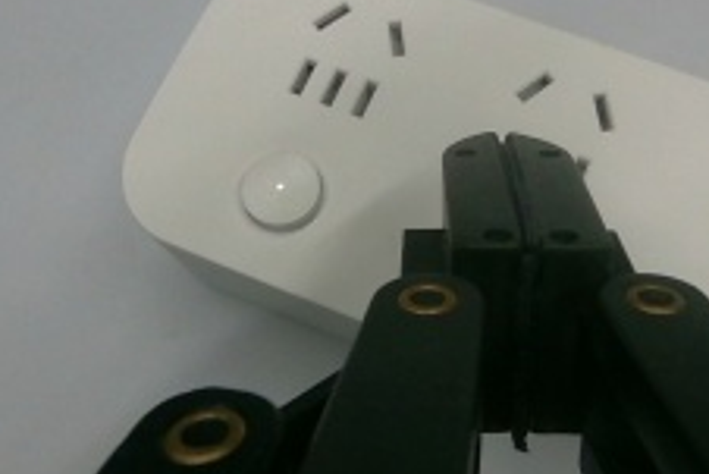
Teleop here, how wide is the round button seen at 280,180 so I can set the jaws?
=> 1.4 cm.
